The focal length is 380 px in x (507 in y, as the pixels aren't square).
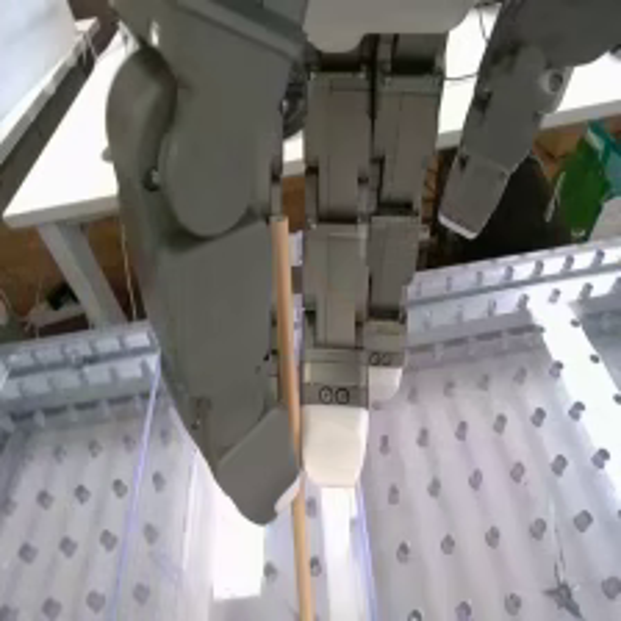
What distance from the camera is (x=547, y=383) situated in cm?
26.1

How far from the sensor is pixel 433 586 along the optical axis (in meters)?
0.209

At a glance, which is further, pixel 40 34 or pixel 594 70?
pixel 40 34

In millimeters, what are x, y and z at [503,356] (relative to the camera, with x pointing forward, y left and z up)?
(278, -139, -26)

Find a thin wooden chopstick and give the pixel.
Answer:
[289,334]

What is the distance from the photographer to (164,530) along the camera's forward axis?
25.9cm

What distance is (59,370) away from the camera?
1.030 feet

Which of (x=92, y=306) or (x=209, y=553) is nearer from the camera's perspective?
(x=209, y=553)

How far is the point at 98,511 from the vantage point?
26.3cm

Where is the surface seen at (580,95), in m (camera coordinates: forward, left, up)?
(0.572, -0.404, 0.244)

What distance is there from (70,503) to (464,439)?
0.275 meters

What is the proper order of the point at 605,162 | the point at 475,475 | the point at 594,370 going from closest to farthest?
the point at 475,475 < the point at 594,370 < the point at 605,162

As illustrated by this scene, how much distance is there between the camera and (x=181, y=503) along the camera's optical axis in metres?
0.267

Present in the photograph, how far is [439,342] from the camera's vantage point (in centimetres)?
29.2

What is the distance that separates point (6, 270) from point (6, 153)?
4.252 feet

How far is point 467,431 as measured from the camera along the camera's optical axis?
0.819 feet

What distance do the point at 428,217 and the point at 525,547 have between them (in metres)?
1.461

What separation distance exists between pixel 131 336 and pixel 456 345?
0.265m
